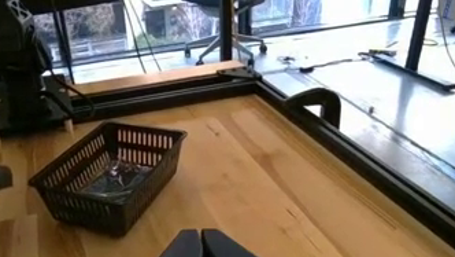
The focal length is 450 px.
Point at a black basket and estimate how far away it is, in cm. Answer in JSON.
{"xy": [147, 146], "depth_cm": 53.8}
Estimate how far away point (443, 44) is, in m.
3.41
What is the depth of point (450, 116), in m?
2.45
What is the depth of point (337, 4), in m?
3.74
